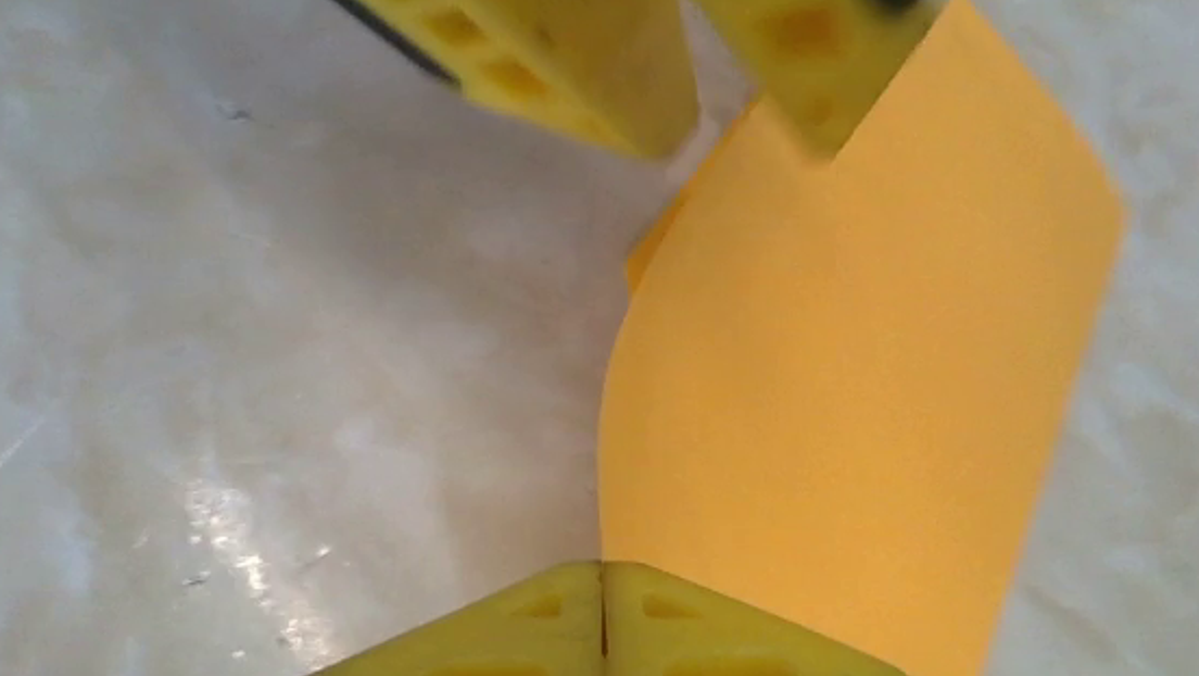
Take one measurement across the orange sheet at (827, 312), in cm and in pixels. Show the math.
True size ≈ 10.2 cm
Opposite edges: (637, 251), (1067, 389)
Size in pixels = √((1067 − 637)² + (389 − 251)²) = 452 px
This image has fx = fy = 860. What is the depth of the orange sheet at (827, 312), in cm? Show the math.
Depth = focal length × true size ÷ size in pixels = 860 × 10.2 ÷ 452 = 19.4 cm
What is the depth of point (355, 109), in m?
0.18
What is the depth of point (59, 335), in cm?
14.6
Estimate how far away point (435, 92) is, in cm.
19.0
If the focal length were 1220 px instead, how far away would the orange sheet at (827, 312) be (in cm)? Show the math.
Depth = focal length × true size ÷ size in pixels = 1220 × 10.2 ÷ 452 = 27.5 cm
